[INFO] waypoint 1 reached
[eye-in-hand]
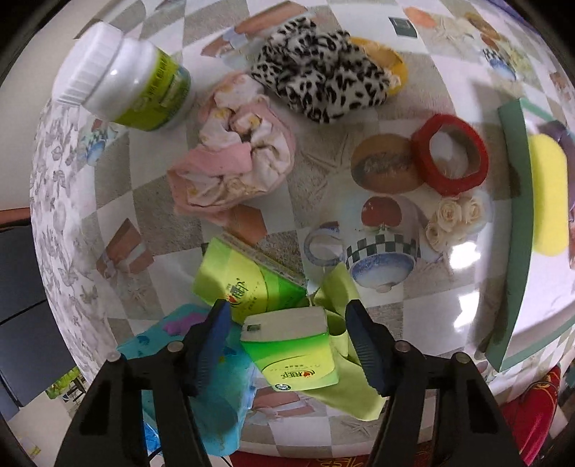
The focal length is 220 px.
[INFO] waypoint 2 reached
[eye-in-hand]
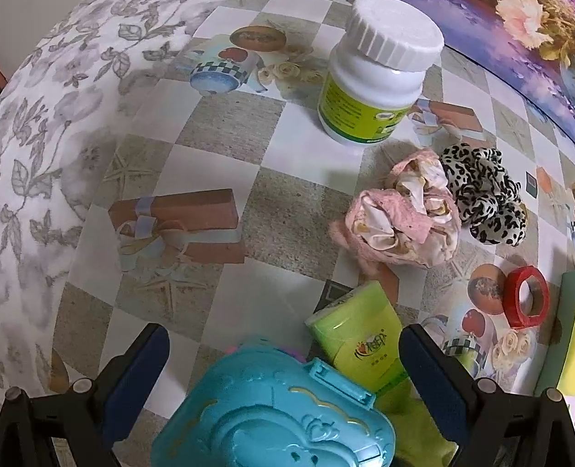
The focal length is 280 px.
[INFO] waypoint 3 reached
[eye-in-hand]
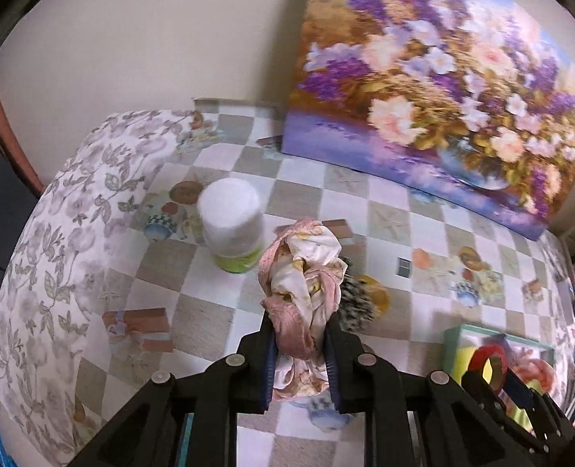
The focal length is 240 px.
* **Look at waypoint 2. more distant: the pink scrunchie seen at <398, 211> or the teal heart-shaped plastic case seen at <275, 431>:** The pink scrunchie.
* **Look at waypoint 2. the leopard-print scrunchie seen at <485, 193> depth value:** 16.4 cm.
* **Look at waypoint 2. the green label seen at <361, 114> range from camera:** 15.1 cm.
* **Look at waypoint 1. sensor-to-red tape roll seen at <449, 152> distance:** 11.0 cm.
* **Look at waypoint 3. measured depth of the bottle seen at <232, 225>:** 17.8 cm.
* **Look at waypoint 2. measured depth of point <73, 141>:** 18.6 cm.
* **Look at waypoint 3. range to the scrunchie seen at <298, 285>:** 10.9 cm.
